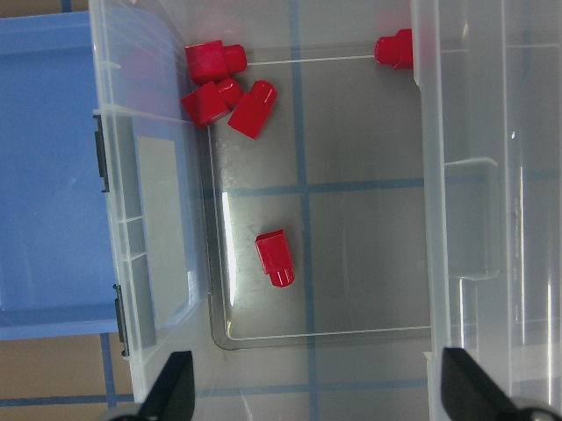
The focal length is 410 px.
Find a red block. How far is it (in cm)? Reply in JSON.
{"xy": [272, 246], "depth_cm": 41.5}
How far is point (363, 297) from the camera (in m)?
0.459
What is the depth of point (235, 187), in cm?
44.0
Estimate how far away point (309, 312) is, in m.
0.460
